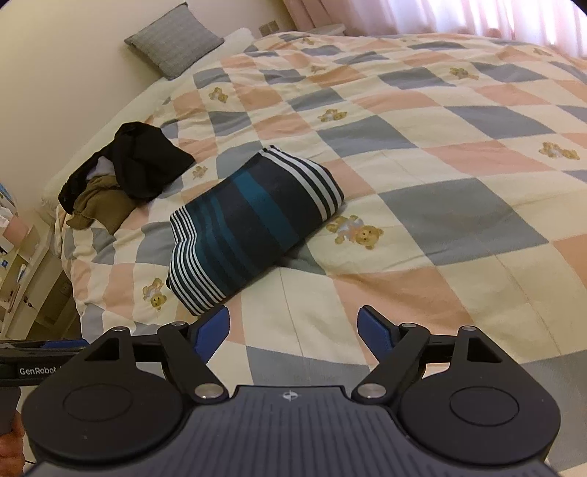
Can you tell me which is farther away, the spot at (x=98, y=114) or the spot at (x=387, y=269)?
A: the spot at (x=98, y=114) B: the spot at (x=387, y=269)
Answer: A
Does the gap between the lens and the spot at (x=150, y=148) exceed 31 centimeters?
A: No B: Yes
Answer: B
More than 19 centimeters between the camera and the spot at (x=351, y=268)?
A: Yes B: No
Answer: A
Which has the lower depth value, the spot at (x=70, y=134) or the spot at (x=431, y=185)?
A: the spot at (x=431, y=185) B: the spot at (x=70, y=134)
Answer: A
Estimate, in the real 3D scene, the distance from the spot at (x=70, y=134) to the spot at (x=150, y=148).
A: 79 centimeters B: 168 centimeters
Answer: A
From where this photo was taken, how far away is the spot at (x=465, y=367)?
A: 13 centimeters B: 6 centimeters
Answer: B
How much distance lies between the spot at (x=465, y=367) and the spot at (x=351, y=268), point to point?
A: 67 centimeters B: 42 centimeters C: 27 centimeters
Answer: C
